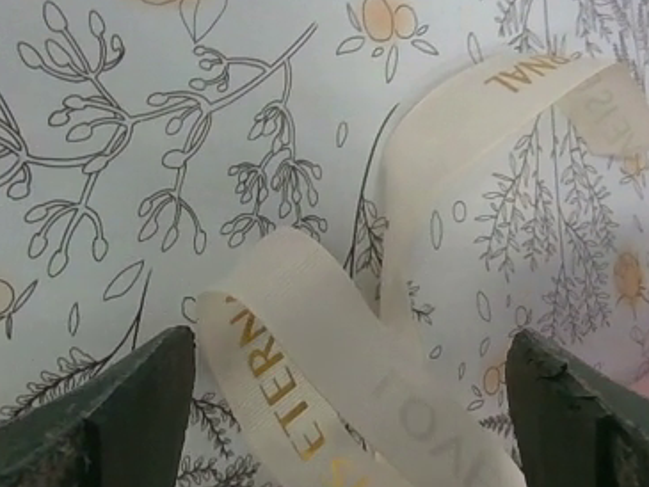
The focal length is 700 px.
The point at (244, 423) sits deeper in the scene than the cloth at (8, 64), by twenty-nine millimetres.
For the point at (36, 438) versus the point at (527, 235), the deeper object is the point at (527, 235).
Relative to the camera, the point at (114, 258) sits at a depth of one hundred fifty-three millimetres.
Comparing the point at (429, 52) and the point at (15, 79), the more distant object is the point at (429, 52).
